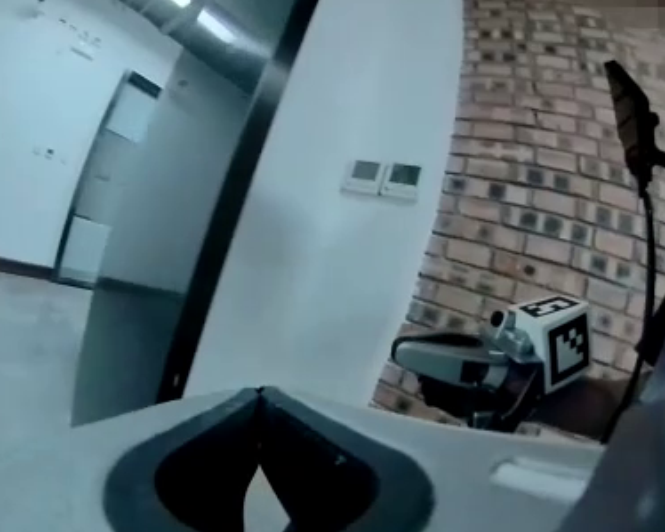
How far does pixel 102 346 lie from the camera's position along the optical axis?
1.538 feet

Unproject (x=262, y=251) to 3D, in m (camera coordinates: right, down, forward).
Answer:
(-0.125, -0.026, 0.468)

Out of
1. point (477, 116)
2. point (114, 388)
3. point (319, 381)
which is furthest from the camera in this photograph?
point (477, 116)

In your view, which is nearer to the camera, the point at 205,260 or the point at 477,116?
the point at 205,260

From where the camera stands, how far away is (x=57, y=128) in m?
1.609

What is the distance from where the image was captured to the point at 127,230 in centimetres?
48.9

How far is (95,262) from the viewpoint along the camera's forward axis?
231.4cm

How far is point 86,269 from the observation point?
2230mm

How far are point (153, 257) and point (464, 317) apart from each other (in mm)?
723

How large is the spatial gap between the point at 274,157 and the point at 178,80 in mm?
394

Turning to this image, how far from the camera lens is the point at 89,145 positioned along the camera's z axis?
1.954 meters

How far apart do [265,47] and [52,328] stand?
2328 mm

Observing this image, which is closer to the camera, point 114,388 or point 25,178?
point 114,388

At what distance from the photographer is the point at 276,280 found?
1.700 feet

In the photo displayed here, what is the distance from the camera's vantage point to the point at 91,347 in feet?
1.672

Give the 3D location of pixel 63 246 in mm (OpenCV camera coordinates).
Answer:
(-2833, -193, 1946)

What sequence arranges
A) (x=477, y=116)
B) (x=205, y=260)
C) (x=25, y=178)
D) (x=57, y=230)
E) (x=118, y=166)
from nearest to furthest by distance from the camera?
(x=205, y=260) → (x=477, y=116) → (x=25, y=178) → (x=57, y=230) → (x=118, y=166)

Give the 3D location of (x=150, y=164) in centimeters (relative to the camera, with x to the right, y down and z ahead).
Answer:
(-40.1, -23.4, 48.7)

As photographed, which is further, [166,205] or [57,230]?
[57,230]

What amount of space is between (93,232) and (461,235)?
3.373 m

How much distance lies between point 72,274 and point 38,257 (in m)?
0.439

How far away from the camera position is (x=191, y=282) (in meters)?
0.342

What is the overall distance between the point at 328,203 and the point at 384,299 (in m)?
0.267
